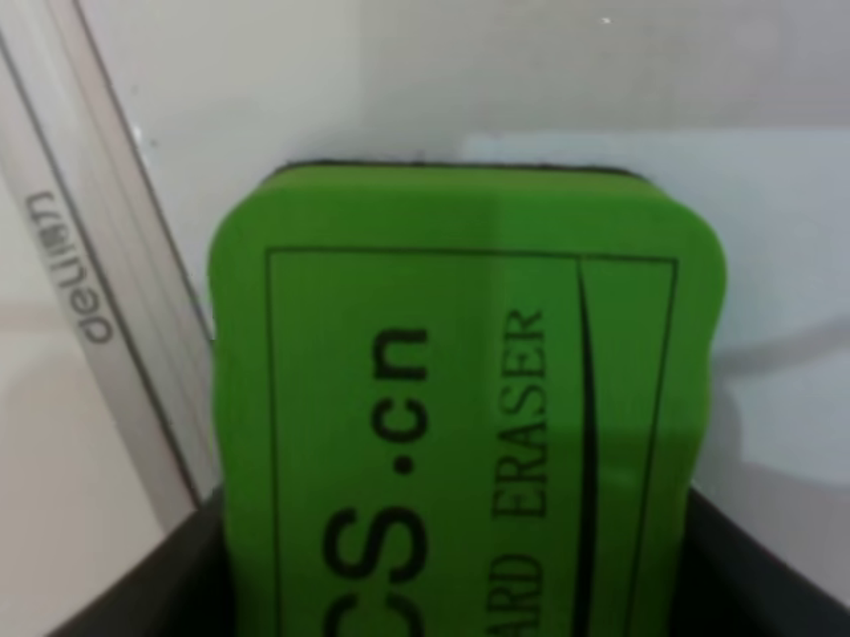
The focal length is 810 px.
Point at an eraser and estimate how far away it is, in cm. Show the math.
Pixel: (464, 400)
Opposite edges: (215, 399), (708, 399)
Apparent size = 708 - 215 = 493 px
True size ~ 5.3 cm
Depth = focal length * true size / apparent size = 810 * 5.3 / 493 = 8.7 cm
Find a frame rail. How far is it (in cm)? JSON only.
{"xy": [106, 304], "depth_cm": 10.8}
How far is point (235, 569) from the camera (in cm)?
9.2
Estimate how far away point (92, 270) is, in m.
0.106
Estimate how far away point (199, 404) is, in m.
0.114
